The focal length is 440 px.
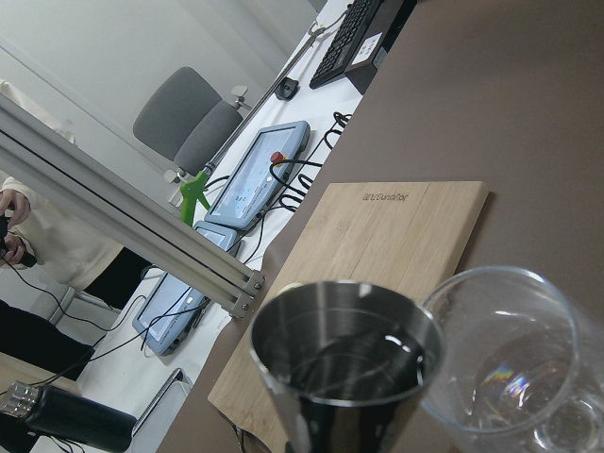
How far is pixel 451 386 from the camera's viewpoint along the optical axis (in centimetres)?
18.7

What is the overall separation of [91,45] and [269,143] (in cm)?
171.3

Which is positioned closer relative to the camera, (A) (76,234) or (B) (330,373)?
(B) (330,373)

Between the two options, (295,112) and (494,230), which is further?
(295,112)

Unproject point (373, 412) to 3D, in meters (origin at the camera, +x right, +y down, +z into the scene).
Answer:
(0.025, 0.064, 0.153)

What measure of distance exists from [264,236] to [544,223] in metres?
0.595

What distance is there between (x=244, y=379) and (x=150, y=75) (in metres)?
2.340

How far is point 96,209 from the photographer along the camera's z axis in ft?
1.598

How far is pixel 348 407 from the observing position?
0.495 feet

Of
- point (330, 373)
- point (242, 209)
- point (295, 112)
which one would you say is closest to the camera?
point (330, 373)

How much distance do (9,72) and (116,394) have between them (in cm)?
186.4

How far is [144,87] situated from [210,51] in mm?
472

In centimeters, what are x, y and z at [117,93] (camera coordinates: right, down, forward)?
(-99.7, -72.9, 236.3)

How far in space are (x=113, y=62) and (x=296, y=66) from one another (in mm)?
1433

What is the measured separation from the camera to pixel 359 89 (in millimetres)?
966

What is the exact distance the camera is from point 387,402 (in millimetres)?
152

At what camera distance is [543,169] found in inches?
16.52

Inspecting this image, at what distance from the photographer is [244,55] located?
8.758 feet

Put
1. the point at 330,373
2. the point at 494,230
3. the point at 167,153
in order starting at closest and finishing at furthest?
1. the point at 330,373
2. the point at 494,230
3. the point at 167,153

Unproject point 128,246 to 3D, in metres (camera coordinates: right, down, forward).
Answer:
(-0.203, 0.021, 0.514)

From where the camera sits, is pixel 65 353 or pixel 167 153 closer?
pixel 65 353

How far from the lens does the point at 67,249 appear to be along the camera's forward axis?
137.0 cm

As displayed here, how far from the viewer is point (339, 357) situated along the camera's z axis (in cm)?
20.7
